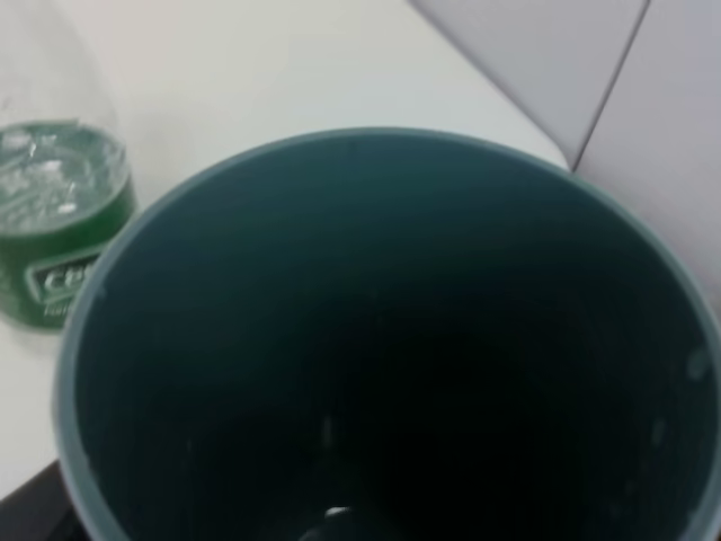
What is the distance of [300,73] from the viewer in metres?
0.428

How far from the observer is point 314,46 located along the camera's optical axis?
17.64 inches

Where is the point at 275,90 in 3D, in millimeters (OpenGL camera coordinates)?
(-50, 112, -414)

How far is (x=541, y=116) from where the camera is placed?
41.0cm

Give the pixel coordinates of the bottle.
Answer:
[51,215]

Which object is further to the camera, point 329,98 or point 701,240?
point 329,98

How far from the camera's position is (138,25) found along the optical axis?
1.419 feet

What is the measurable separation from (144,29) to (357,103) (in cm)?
14.4

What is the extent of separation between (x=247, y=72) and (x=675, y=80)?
241 mm

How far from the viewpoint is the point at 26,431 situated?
245 millimetres

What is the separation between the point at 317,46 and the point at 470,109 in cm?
11.0

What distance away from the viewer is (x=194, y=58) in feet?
1.386

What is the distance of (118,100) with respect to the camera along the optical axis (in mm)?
384

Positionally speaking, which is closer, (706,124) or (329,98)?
(706,124)

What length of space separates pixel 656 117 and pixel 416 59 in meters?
0.168

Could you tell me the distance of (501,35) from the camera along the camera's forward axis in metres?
0.417

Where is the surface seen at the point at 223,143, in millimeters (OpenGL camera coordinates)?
(-74, 72, -375)
